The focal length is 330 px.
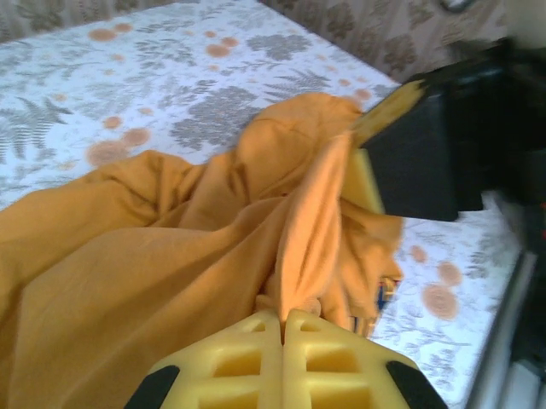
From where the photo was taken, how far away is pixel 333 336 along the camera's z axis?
0.245 ft

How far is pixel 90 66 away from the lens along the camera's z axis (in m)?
0.470

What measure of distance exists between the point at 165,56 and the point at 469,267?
20.43 inches

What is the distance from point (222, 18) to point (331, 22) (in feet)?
0.741

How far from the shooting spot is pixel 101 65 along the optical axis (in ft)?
1.564

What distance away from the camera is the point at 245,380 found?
0.197 ft

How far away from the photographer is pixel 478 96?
127 mm

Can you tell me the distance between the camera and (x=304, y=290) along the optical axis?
3.92 inches

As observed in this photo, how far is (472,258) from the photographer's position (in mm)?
387

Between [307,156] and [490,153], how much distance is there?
256mm

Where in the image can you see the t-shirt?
(171, 256)

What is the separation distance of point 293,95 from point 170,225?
1.043 feet

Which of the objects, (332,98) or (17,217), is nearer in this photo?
(17,217)

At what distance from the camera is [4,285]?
0.802ft

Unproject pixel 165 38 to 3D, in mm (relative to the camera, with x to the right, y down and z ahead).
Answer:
(-183, -277, 548)

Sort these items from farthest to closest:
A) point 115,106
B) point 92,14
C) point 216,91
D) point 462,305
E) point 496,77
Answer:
point 92,14, point 216,91, point 115,106, point 462,305, point 496,77

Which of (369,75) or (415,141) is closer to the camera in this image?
(415,141)

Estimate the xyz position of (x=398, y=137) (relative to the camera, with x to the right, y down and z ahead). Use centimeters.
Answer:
(5.1, -2.8, 13.7)
